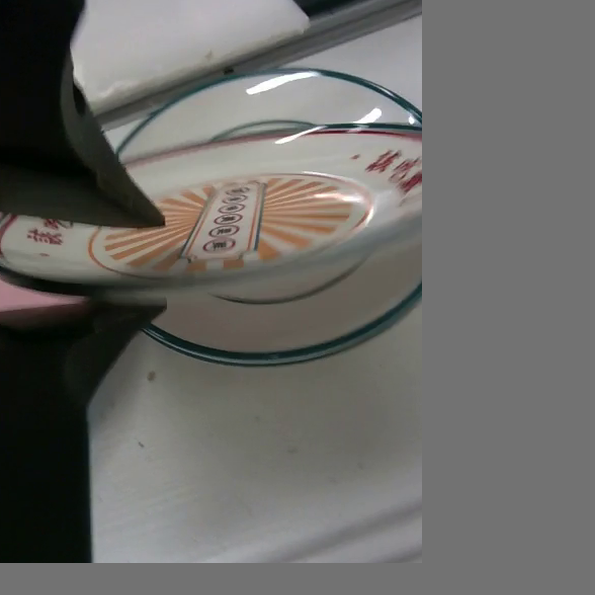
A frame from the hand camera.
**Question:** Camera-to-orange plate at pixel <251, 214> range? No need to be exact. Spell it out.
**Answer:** Seven inches.

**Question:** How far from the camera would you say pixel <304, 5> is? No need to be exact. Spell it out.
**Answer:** Thirteen inches.

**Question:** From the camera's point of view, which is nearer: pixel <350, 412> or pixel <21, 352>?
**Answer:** Pixel <21, 352>.

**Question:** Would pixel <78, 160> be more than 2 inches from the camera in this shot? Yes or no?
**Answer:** Yes.

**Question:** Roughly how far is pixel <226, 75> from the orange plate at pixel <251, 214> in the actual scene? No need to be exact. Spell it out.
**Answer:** Eight inches.

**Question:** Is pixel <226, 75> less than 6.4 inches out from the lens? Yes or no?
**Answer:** No.

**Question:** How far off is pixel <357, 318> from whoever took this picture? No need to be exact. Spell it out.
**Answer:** Eight inches.

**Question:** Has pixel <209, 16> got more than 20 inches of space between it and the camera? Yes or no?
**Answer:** No.

